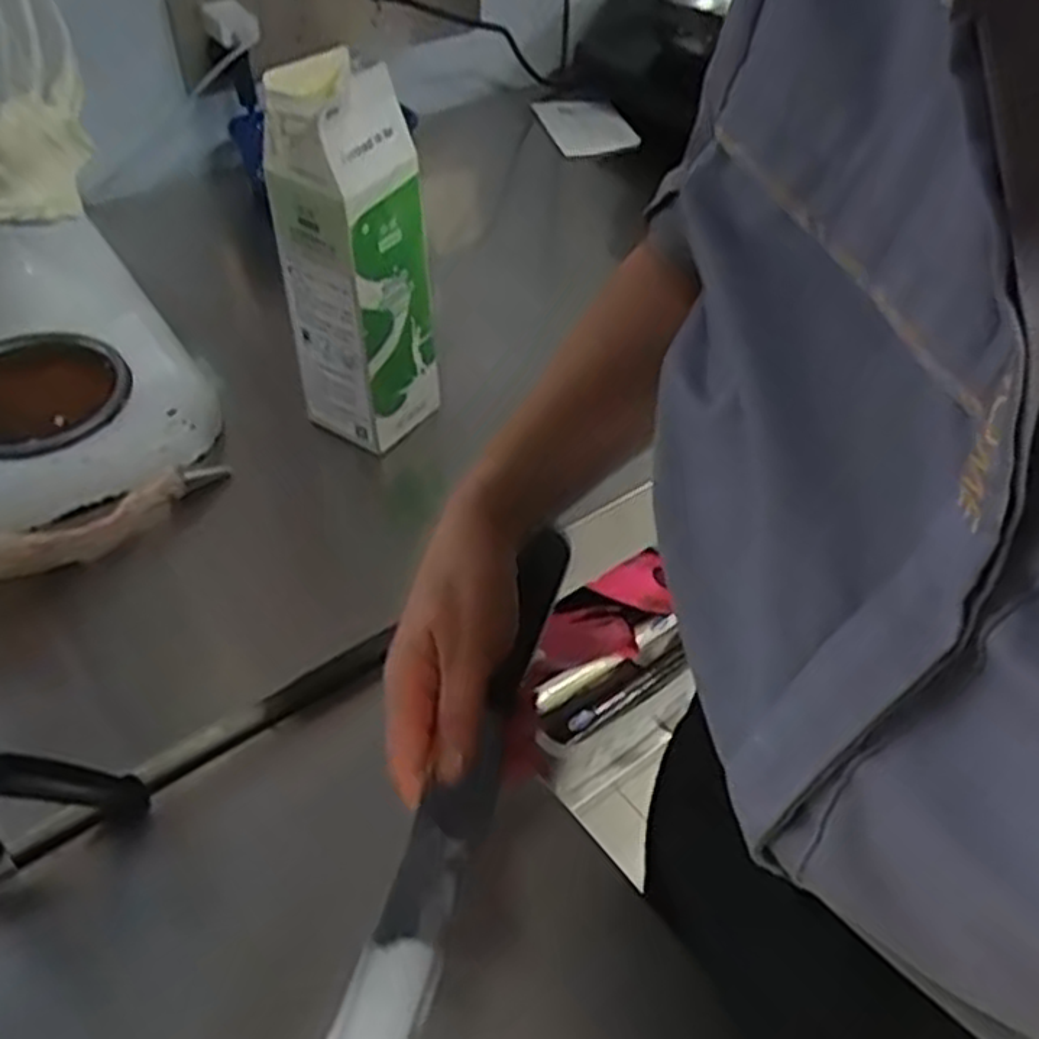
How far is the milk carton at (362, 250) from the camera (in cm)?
63.0
